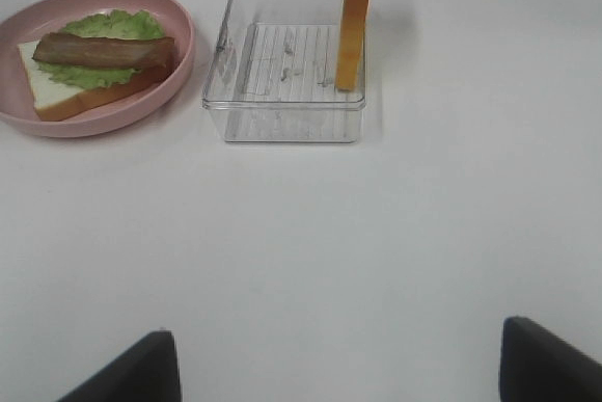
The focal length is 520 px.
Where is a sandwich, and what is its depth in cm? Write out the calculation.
Location: (105, 57)
Endpoints: (29, 84), (164, 36)
Span in the image = √((164 - 29)² + (84 - 36)²) = 143 px
Actual span ≈ 12.6 cm
Distance = focal length · actual span / span in the image = 520 · 12.6 / 143 = 45.8 cm
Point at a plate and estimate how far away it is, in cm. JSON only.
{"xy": [49, 15], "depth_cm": 53.6}
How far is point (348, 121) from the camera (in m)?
0.424
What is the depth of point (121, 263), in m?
0.383
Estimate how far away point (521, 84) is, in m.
0.481
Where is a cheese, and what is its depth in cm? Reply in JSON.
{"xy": [349, 44], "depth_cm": 44.0}
